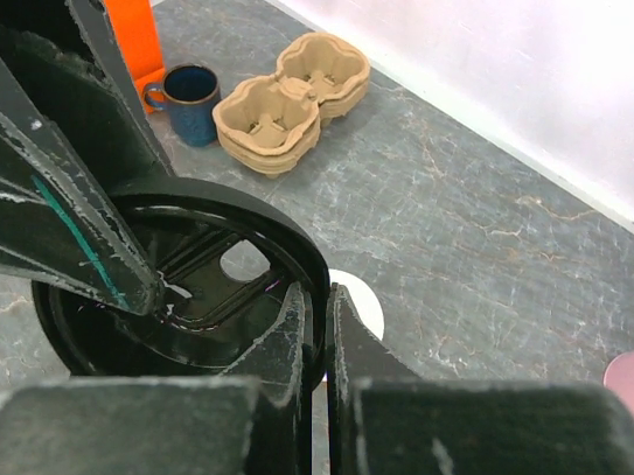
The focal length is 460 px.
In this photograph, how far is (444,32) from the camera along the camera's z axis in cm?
59.5

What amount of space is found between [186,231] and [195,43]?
602 mm

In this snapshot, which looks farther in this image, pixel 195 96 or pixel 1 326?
pixel 195 96

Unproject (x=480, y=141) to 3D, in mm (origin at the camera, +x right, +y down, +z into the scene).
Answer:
(223, -130, 614)

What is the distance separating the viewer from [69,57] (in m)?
0.127

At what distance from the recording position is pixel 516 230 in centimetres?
54.6

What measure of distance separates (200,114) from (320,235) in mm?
190

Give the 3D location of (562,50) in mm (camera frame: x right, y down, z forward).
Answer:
(283, -216, 513)

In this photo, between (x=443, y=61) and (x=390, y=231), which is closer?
(x=390, y=231)

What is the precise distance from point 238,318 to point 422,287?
366 mm

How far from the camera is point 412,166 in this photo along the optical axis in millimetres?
581

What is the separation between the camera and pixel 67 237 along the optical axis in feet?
0.383

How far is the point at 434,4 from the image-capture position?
1.895ft

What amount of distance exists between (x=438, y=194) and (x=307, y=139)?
179 millimetres

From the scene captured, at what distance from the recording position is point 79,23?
123 millimetres

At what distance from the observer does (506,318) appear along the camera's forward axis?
48.7 centimetres

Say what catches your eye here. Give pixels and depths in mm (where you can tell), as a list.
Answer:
- pulp cup carrier (290, 96): 526 mm
- dark blue mug (192, 98)

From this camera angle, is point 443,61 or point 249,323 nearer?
point 249,323
